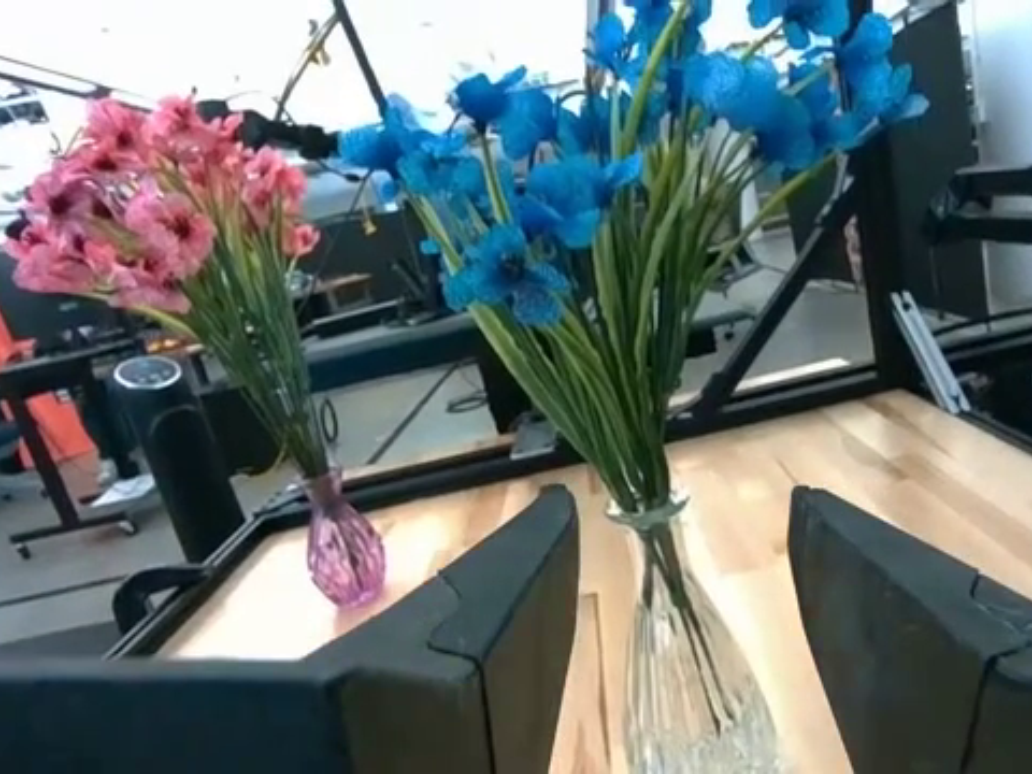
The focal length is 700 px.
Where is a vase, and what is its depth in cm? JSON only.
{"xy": [347, 562], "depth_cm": 55.5}
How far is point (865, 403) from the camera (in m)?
0.765
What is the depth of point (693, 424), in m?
0.783
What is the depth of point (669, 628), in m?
0.290
